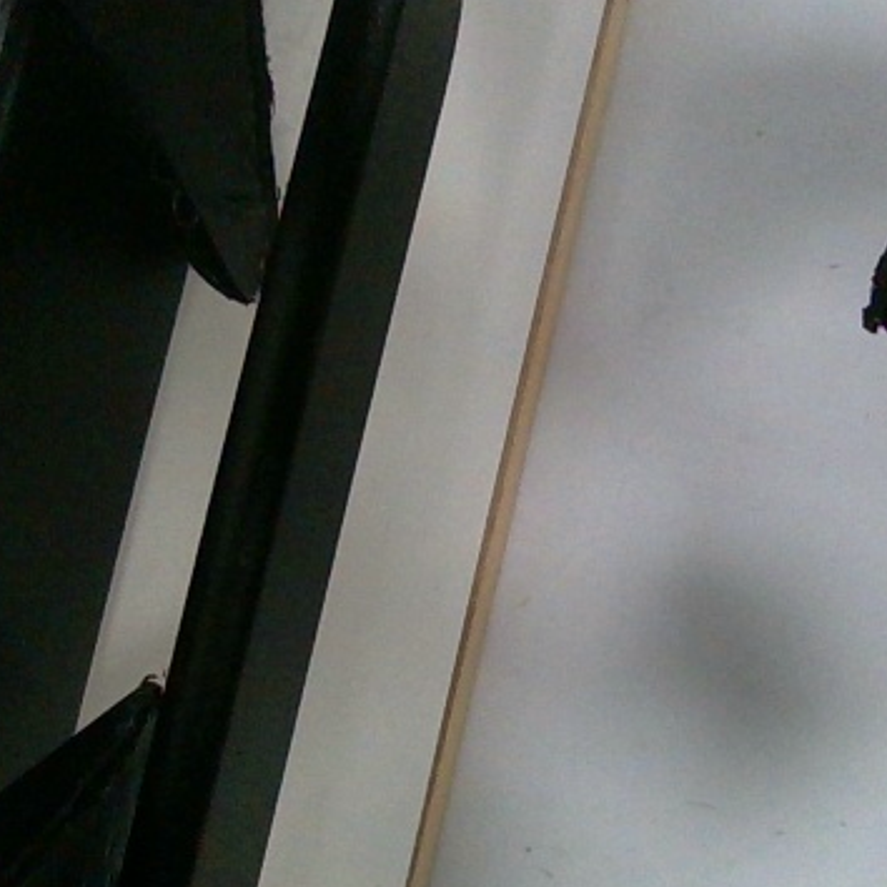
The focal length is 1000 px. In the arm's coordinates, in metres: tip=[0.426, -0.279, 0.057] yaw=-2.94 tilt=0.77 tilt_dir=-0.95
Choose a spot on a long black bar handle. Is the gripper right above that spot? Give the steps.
Long black bar handle: at (299, 442)
Going straight down, the gripper lands at: (735, 668)
Gap right in the image ≈ -0.016 m
Gap up in the image ≈ 0.021 m
Image right, in the arm's axes = (cos(yaw), sin(yaw)) = (cos(-2.94), sin(-2.94)) = (-0.980, -0.200)
Image up, in the arm's axes = (-sin(yaw), cos(yaw)) = (0.200, -0.980)
Move = gap right · image right + gap up · image up = -0.016 · (-0.980, -0.200) + 0.021 · (0.200, -0.980) = (0.020, -0.017) m
New position = tip + move = (0.426, -0.279) + (0.020, -0.017) = (0.446, -0.296) m
Distance to move = √(0.020² + (-0.017)²) = 0.026 m
Lined up (within 0.02 m)? 0.026 ≥ 0.02, so no
